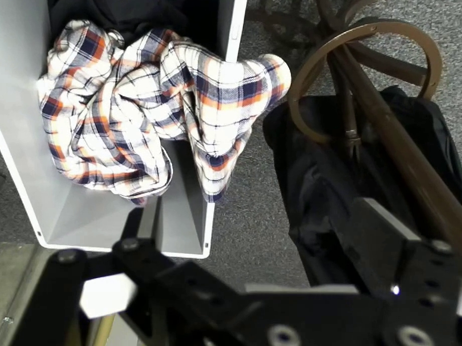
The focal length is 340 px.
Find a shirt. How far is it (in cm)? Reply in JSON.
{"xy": [151, 91], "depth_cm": 62.2}
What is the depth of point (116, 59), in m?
0.651
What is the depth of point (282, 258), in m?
2.116
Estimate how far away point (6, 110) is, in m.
0.595
